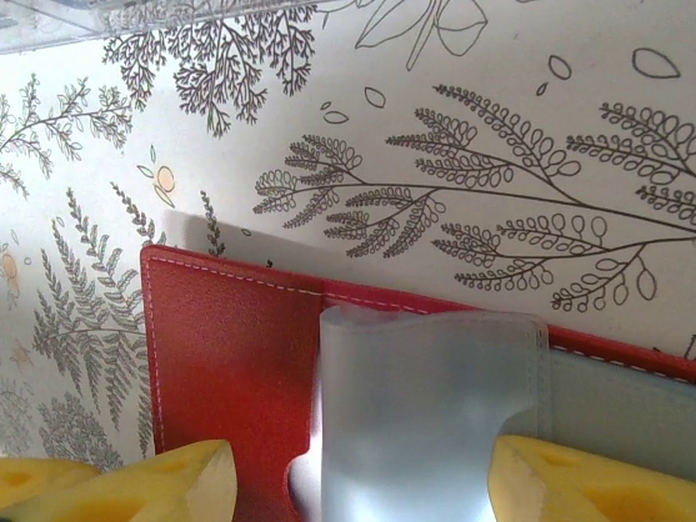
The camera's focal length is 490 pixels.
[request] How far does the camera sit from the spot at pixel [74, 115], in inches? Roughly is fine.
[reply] roughly 6 inches
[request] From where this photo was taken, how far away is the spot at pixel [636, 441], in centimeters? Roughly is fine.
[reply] roughly 8 centimeters
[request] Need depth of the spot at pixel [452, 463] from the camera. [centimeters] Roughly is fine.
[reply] roughly 10 centimeters
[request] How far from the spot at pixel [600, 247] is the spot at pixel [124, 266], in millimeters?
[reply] roughly 142 millimeters
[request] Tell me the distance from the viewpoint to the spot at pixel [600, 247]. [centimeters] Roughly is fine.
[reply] roughly 8 centimeters
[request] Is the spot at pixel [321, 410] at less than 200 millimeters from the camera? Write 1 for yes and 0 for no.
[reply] 1
